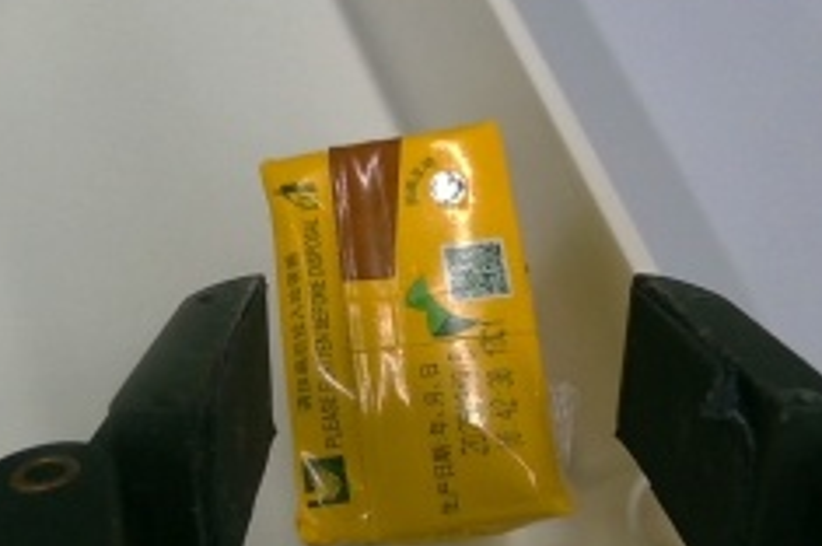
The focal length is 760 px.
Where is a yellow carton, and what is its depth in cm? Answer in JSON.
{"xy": [417, 397], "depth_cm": 11.5}
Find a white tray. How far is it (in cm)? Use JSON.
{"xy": [26, 64], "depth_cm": 25.6}
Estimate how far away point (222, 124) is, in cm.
24.7
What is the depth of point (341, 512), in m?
0.114
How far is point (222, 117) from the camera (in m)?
0.247
